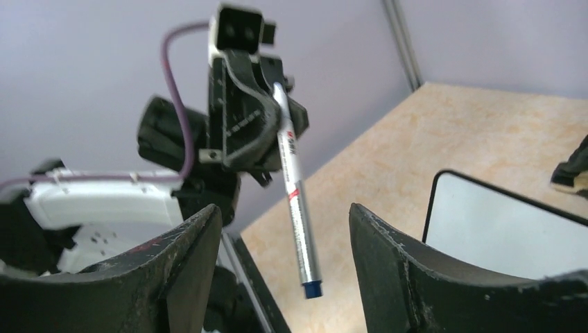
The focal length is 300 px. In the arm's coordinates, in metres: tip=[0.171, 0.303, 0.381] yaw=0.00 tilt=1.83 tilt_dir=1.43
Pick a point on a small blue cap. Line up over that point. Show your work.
Small blue cap: at (313, 291)
Going straight down, the gripper lands at: (296, 225)
Error right in the image ≈ -0.001 m
Error up in the image ≈ -0.026 m
Image right, in the arm's axes = (cos(yaw), sin(yaw)) = (cos(0.00), sin(0.00)) = (1.000, 0.000)
Image up, in the arm's axes = (-sin(yaw), cos(yaw)) = (0.000, 1.000)
Move = error right × image right + error up × image up = -0.001 × (1.000, 0.000) + (-0.026) × (0.000, 1.000) = (-0.001, -0.026) m
Goal = tip + move = (0.171, 0.303) + (-0.001, -0.026) = (0.170, 0.277) m
Length of the move = √((-0.001)² + (-0.026)²) = 0.026 m
Lined up to begin with (within 0.02 m)? 0.026 ≥ 0.02, so no
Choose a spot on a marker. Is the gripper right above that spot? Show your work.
Marker: at (309, 270)
Going straight down, the gripper lands at: (296, 225)
Error right in the image ≈ 0.000 m
Error up in the image ≈ -0.019 m
Image right, in the arm's axes = (cos(yaw), sin(yaw)) = (cos(0.00), sin(0.00)) = (1.000, 0.000)
Image up, in the arm's axes = (-sin(yaw), cos(yaw)) = (0.000, 1.000)
Move = error right × image right + error up × image up = 0.000 × (1.000, 0.000) + (-0.019) × (0.000, 1.000) = (0.000, -0.019) m
Goal = tip + move = (0.171, 0.303) + (0.000, -0.019) = (0.171, 0.284) m
Length of the move = √(0.000² + (-0.019)²) = 0.019 m
Lined up (within 0.02 m)? 0.019 < 0.02, so yes
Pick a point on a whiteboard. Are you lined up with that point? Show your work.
Whiteboard: at (507, 234)
Going straight down, the gripper lands at: (296, 225)
Error right in the image ≈ 0.141 m
Error up in the image ≈ 0.097 m (as if seen from straight overhead; perspective puts the point's pixel below the landing spot)
Image right, in the arm's axes = (cos(yaw), sin(yaw)) = (cos(0.00), sin(0.00)) = (1.000, 0.000)
Image up, in the arm's axes = (-sin(yaw), cos(yaw)) = (0.000, 1.000)
Move = error right × image right + error up × image up = 0.141 × (1.000, 0.000) + 0.097 × (0.000, 1.000) = (0.141, 0.097) m
Goal = tip + move = (0.171, 0.303) + (0.141, 0.097) = (0.312, 0.400) m
Length of the move = √(0.141² + 0.097²) = 0.171 m
Lined up (within 0.02 m)? 0.171 ≥ 0.02, so no
